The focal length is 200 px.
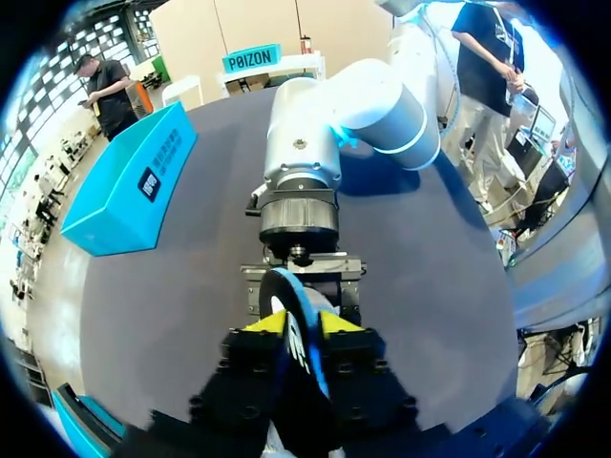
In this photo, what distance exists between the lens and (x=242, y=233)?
309 millimetres

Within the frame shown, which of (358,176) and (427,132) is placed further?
(358,176)

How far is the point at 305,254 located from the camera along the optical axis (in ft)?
0.554

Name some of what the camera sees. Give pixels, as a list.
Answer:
- blue insole (286, 290)

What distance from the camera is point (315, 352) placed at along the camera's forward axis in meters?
0.093

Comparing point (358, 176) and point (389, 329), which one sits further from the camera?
point (358, 176)

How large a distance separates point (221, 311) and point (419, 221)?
13.00 inches

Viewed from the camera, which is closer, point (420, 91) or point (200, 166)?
point (420, 91)

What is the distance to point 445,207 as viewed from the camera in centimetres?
29.8

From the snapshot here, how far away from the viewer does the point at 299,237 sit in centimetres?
15.3

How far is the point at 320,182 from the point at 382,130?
0.095 metres

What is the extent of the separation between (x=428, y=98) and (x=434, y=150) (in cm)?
7.8

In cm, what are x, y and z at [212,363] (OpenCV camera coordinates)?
(-12.5, 17.7, 21.4)

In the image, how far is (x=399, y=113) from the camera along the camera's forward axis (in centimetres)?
17.1

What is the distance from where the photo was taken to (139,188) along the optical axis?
272 mm

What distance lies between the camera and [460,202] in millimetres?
300

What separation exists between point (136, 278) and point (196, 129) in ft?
1.608

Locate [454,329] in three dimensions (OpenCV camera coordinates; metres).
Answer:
(0.213, 0.135, 0.201)
